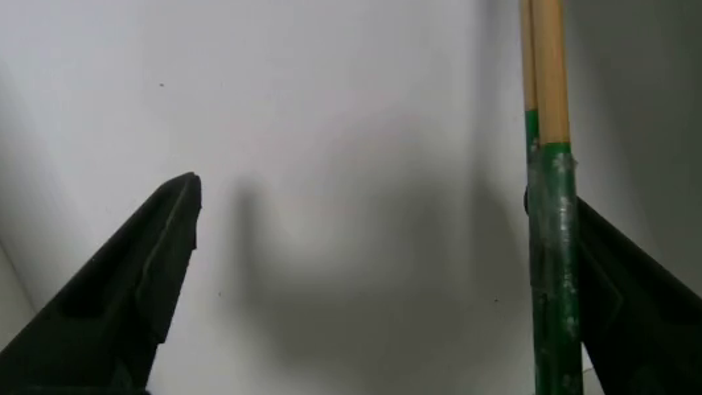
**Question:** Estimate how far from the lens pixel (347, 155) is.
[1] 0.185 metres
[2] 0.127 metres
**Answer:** 1

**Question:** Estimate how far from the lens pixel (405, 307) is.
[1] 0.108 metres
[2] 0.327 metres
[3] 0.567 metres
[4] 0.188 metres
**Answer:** 4

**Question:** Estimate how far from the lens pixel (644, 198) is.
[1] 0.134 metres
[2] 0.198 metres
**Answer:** 2

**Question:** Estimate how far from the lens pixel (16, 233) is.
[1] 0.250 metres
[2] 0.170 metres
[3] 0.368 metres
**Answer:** 2

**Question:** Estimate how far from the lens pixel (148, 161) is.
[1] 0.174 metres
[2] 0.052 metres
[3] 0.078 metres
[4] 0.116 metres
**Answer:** 1

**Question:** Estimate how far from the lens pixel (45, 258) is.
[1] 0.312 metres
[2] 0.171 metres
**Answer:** 2

